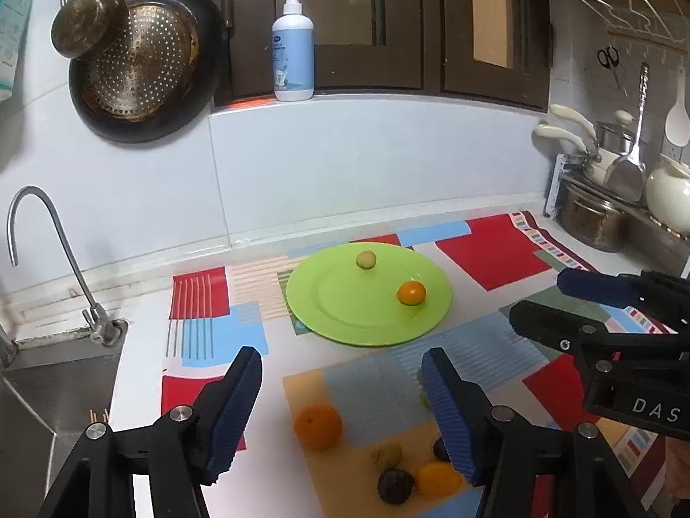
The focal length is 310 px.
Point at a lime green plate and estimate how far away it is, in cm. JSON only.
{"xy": [346, 303], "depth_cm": 40.7}
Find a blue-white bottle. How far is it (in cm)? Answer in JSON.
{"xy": [293, 31], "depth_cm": 32.6}
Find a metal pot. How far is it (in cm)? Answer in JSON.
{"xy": [589, 218], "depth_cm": 51.0}
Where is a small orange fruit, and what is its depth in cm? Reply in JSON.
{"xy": [411, 293], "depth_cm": 38.5}
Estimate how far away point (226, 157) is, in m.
0.40
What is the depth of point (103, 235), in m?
0.38
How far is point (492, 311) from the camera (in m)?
0.39
